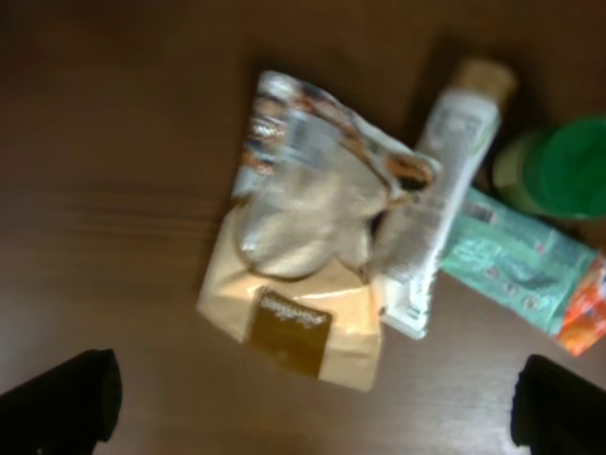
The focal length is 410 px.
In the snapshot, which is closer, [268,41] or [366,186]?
[366,186]

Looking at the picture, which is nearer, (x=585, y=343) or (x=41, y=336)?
(x=585, y=343)

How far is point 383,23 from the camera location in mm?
342

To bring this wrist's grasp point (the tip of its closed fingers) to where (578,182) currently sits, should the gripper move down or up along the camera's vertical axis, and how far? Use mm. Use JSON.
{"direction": "up", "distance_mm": 64}

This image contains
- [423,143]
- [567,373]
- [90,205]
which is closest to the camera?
[567,373]

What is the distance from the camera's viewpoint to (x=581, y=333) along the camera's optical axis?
33.3 centimetres

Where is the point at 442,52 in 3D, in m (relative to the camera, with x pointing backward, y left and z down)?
(-0.340, -0.117, -0.147)

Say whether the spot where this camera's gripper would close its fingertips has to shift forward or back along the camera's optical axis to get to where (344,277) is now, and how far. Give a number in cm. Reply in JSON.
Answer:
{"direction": "forward", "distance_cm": 22.5}

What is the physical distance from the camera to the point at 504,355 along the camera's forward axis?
359mm

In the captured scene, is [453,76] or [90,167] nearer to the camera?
[453,76]

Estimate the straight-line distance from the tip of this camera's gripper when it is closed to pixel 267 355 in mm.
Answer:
275

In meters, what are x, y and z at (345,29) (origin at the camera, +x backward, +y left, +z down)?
(-0.344, -0.036, -0.167)

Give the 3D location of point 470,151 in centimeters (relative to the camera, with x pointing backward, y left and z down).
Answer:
(-29.7, -12.3, -5.6)

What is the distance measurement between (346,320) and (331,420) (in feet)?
0.36

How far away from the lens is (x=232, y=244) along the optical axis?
347 millimetres

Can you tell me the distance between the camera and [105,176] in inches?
14.54

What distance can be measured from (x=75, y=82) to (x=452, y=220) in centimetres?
34.6

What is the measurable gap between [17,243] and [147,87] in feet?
0.62

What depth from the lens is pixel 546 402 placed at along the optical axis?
0.269 feet

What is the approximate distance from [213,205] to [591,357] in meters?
0.36

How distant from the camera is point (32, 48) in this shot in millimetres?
363

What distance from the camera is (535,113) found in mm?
339

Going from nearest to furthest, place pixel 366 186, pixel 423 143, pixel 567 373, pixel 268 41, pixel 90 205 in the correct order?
pixel 567 373 → pixel 366 186 → pixel 423 143 → pixel 268 41 → pixel 90 205

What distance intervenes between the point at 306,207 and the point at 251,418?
20.6 cm

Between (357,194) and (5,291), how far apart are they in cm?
34.1

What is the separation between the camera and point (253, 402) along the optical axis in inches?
14.93

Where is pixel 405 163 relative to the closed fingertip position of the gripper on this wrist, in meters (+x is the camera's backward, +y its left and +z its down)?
(-0.214, -0.076, -0.083)
